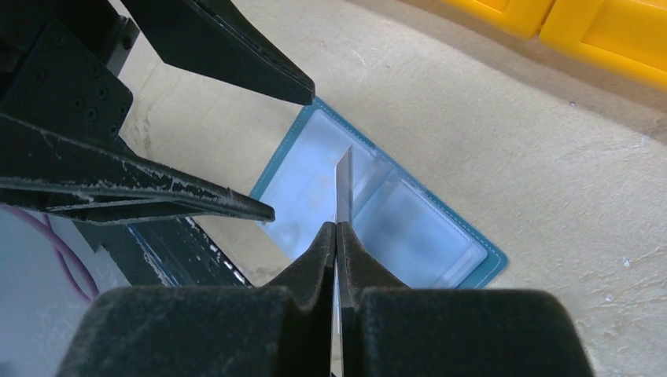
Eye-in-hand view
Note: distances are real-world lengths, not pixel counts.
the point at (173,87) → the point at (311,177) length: 0.172 metres
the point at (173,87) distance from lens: 0.303 metres
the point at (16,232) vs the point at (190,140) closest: the point at (190,140)
